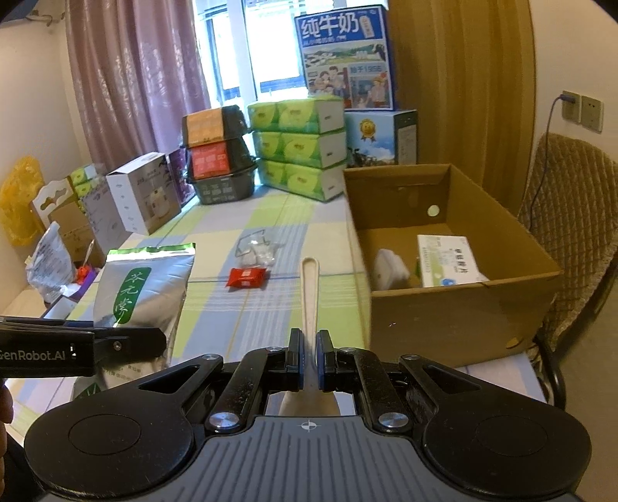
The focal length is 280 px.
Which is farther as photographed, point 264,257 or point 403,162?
point 403,162

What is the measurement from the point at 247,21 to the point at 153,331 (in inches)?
76.02

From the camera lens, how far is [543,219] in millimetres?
638

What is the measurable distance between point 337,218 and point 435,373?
556 millimetres

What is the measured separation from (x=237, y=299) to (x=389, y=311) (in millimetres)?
281

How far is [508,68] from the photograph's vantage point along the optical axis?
561mm

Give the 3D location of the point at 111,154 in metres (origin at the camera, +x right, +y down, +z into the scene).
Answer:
(-1.375, -0.786, 1.571)

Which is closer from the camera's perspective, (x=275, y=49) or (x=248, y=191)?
(x=248, y=191)

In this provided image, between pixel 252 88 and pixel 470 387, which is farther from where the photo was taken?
pixel 252 88

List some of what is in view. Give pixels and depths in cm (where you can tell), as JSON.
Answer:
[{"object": "clear plastic pack", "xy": [257, 247]}, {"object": "white medicine carton", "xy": [448, 261], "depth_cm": 32.4}, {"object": "white spoon", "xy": [310, 286]}, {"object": "padded chair", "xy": [572, 232]}, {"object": "white appliance box", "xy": [143, 197], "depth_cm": 63.3}, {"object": "red packet", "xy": [247, 277], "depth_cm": 46.4}]

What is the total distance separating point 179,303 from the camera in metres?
0.181

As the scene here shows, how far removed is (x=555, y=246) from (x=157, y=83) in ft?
6.569

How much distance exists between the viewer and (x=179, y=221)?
72.3 cm

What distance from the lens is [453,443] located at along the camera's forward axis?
4.5 centimetres

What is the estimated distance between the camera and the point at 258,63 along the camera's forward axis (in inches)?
57.37

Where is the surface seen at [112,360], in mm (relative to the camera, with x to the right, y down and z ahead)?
(-98, 47, 115)

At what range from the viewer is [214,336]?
391mm

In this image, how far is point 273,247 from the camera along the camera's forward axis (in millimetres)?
554
